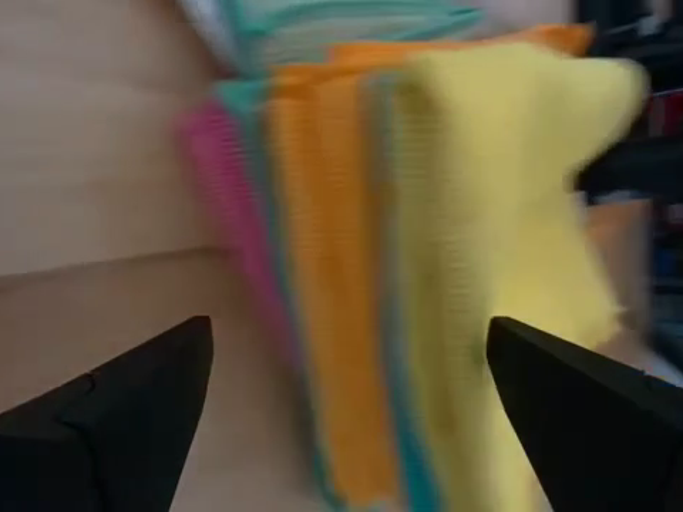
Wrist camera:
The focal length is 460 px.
Which horizontal and vertical shift centers the end effector on the yellow towel @ column 512, row 111?
Answer: right by 47 mm, then up by 50 mm
Camera distance of the yellow towel @ column 512, row 111?
Answer: about 133 mm
